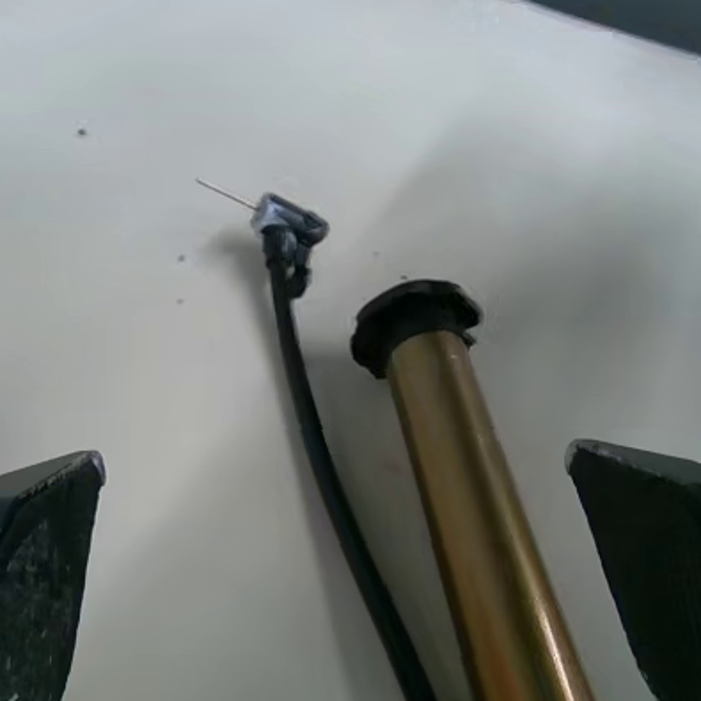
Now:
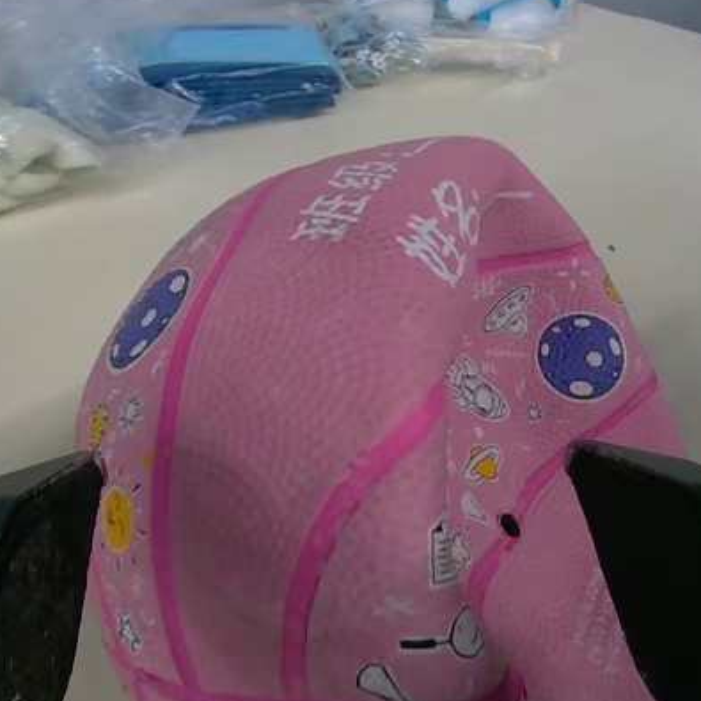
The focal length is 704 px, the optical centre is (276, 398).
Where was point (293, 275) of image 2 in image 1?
out of view
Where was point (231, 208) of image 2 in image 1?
out of view
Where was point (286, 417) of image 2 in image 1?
out of view
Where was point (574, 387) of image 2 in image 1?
out of view
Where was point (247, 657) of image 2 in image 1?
out of view
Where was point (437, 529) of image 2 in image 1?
out of view
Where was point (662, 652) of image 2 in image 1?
on the gripper
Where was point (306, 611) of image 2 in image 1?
out of view
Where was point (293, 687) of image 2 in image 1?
out of view
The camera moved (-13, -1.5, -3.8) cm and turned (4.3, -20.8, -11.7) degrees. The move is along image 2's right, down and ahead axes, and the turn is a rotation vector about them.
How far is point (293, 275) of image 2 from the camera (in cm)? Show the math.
Same point in image 1: out of view, so can't triangulate
Depth ≈ 11.9 cm
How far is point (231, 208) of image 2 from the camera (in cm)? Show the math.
Same point in image 1: out of view, so can't triangulate
Depth ≈ 14.8 cm
